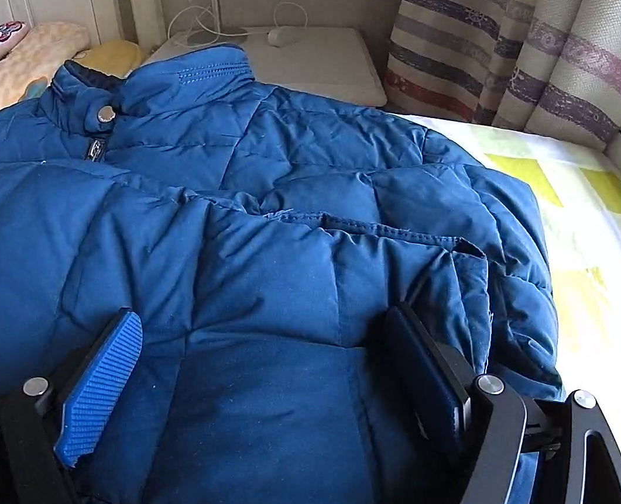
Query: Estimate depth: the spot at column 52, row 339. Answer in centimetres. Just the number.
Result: 9.0
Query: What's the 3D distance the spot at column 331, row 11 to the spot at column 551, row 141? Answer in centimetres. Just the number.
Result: 76.0
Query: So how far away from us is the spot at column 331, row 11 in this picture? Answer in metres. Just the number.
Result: 0.801
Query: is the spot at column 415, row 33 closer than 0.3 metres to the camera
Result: no
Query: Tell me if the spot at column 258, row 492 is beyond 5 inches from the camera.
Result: no
